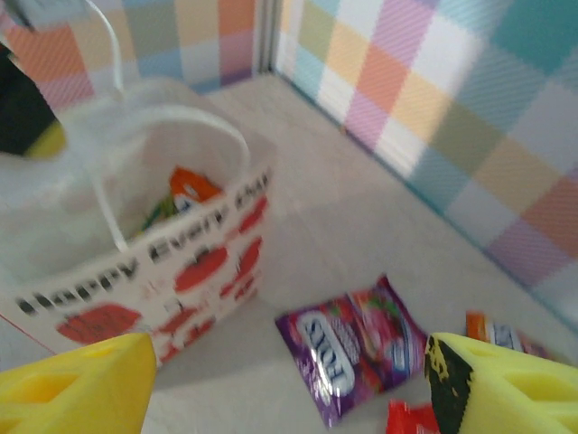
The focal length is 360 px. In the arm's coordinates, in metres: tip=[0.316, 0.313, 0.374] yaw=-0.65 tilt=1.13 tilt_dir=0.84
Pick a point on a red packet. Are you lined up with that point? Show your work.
Red packet: at (411, 420)
Going straight down, the gripper lands: below the picture
Offset right in the picture ≈ 0.172 m
Offset up in the picture ≈ 0.028 m
Picture right, in the arm's axes = (cos(yaw), sin(yaw)) = (cos(-0.65), sin(-0.65)) = (0.796, -0.605)
Picture up, in the arm's axes = (-sin(yaw), cos(yaw)) = (0.605, 0.796)
Move = offset right × picture right + offset up × picture up = 0.172 × (0.796, -0.605) + 0.028 × (0.605, 0.796) = (0.154, -0.082) m
Target = tip + move = (0.316, 0.313) + (0.154, -0.082) = (0.470, 0.231) m
Distance to move = √(0.154² + (-0.082)²) = 0.174 m
Lined up (within 0.02 m)? 0.174 ≥ 0.02, so no
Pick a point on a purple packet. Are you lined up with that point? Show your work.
Purple packet: at (357, 349)
Going straight down, the gripper lands: below the picture
Offset right in the picture ≈ 0.131 m
Offset up in the picture ≈ 0.106 m
Picture right, in the arm's axes = (cos(yaw), sin(yaw)) = (cos(-0.65), sin(-0.65)) = (0.796, -0.605)
Picture up, in the arm's axes = (-sin(yaw), cos(yaw)) = (0.605, 0.796)
Move = offset right × picture right + offset up × picture up = 0.131 × (0.796, -0.605) + 0.106 × (0.605, 0.796) = (0.168, 0.005) m
Target = tip + move = (0.316, 0.313) + (0.168, 0.005) = (0.484, 0.318) m
Distance to move = √(0.168² + 0.005²) = 0.168 m
Lined up (within 0.02 m)? 0.168 ≥ 0.02, so no
